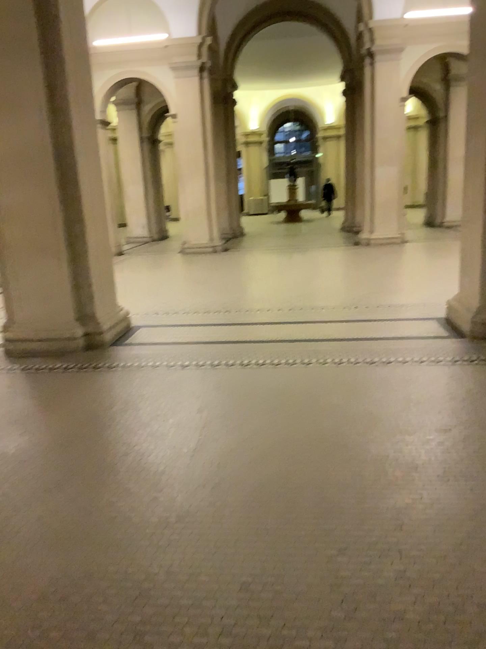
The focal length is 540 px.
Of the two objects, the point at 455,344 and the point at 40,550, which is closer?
the point at 40,550

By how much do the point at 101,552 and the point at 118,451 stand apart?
2.90ft

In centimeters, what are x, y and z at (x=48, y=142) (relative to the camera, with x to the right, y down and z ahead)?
(-169, -153, 471)

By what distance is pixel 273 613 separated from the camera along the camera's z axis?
5.81ft

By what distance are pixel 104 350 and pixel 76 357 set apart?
27 cm

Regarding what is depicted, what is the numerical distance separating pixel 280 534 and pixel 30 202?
3.77m

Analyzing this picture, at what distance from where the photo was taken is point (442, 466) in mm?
2664

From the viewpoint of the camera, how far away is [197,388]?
3.92 meters

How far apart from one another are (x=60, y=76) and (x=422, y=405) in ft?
13.3

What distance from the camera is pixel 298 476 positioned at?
8.66 ft

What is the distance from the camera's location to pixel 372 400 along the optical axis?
3562 mm

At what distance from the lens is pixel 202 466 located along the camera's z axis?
9.12 ft

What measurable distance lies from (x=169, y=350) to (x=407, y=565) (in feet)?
10.6

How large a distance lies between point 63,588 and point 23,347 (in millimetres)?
3394

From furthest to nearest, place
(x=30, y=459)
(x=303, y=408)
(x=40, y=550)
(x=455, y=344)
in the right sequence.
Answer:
(x=455, y=344), (x=303, y=408), (x=30, y=459), (x=40, y=550)

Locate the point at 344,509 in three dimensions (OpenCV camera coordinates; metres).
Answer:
(0.44, 0.83, 2.34)

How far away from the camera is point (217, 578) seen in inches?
76.9

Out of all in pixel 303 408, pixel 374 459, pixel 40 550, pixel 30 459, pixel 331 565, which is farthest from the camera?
pixel 303 408

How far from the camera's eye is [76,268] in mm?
4898

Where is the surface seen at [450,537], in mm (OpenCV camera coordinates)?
(820, 864, 2119)

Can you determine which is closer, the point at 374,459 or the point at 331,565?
the point at 331,565

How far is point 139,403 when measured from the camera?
145 inches
